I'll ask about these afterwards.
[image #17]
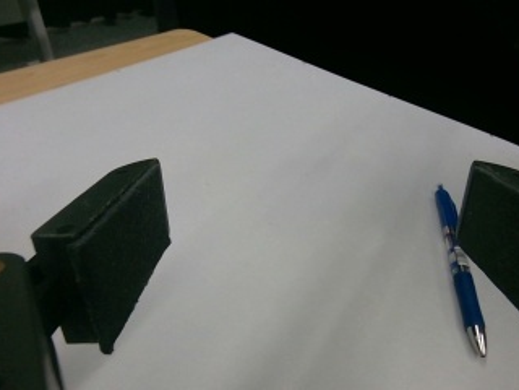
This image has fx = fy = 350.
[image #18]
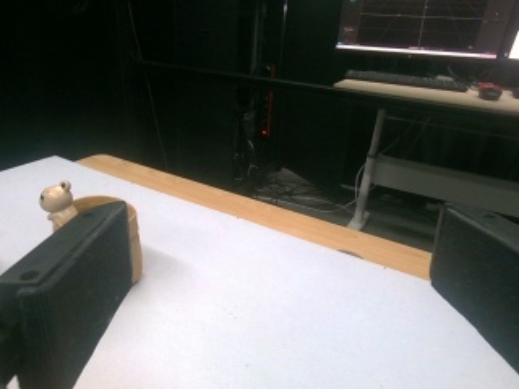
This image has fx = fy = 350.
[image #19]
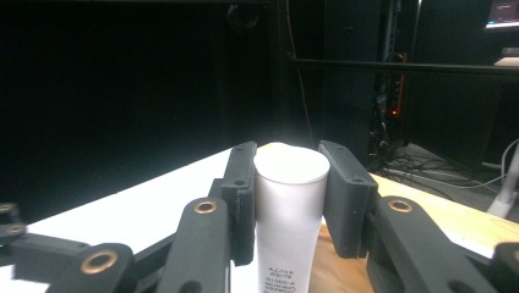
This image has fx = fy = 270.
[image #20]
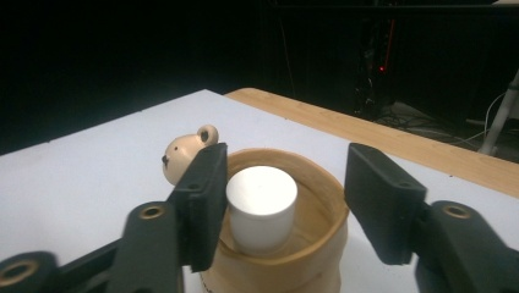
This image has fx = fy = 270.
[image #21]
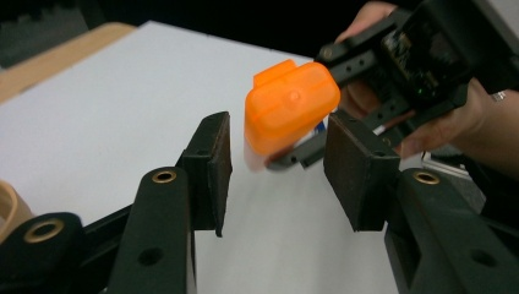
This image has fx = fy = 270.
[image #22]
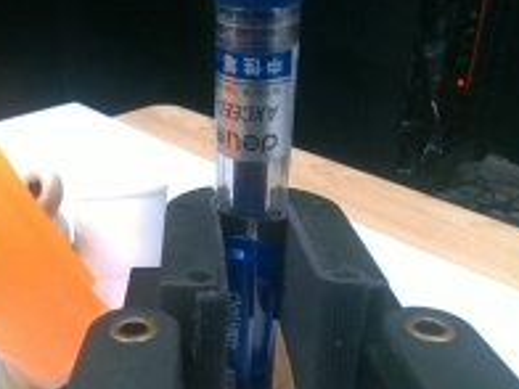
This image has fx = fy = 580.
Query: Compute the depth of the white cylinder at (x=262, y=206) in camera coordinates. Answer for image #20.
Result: 8.2 cm
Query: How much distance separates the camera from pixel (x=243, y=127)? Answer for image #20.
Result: 35.7 cm
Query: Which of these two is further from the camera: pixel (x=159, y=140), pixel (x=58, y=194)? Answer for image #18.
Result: pixel (x=159, y=140)
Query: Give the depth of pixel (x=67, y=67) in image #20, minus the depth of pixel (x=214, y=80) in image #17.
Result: 45.4 cm
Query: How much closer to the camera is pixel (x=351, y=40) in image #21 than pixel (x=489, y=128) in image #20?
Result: 118.4 cm
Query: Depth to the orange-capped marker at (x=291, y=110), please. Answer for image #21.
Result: 9.1 cm
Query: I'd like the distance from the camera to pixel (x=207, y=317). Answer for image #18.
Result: 32.2 cm
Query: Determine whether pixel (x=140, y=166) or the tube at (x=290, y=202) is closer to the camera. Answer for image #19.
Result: the tube at (x=290, y=202)
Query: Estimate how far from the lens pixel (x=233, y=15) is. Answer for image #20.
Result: 119.1 cm
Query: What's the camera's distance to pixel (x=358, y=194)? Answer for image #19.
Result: 7.3 cm
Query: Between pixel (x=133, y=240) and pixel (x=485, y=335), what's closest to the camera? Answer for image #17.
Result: pixel (x=133, y=240)
